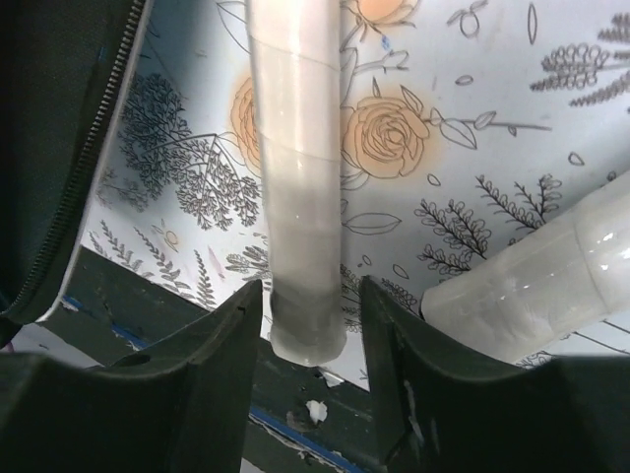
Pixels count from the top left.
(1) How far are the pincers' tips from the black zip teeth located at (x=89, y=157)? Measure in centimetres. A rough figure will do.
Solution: 9
